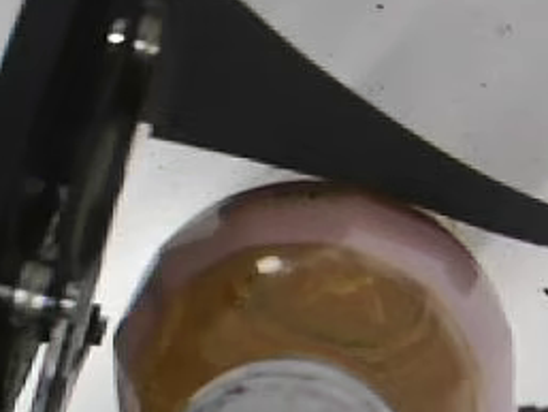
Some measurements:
At what distance from the camera does pixel [231, 71] appear? 0.150 m.
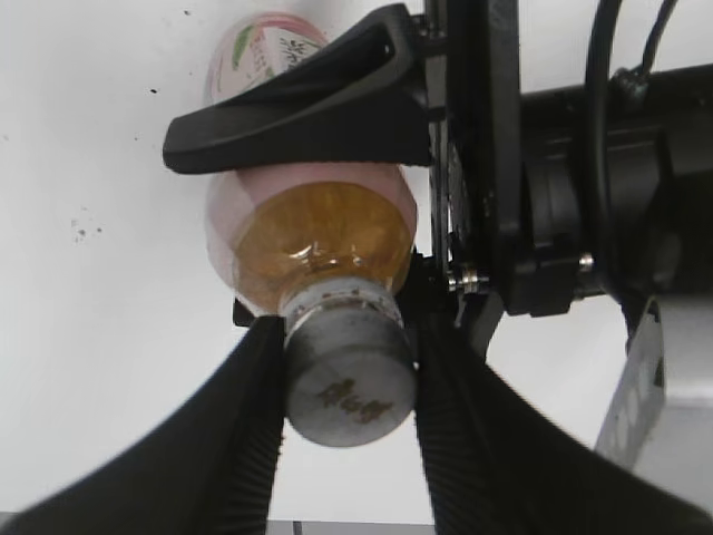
At what distance from the camera does the grey-white cap at [348, 385] appear? 0.105 m.
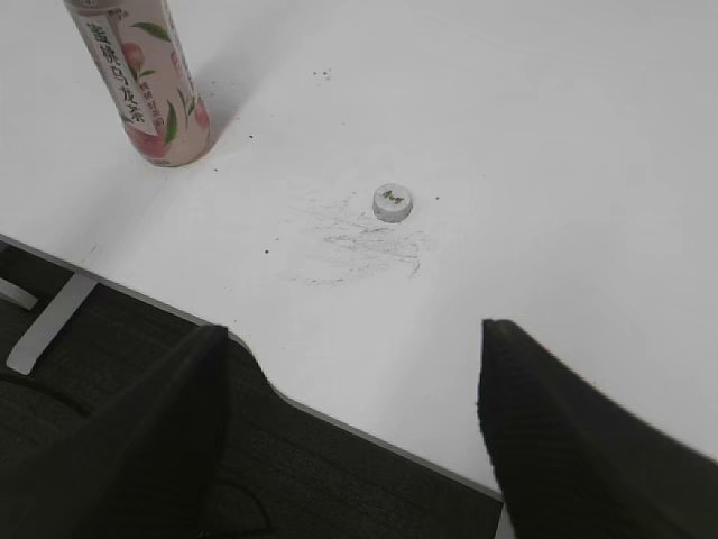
At what distance from the camera does the curved cutout at [338, 417] appear? 0.339 m.
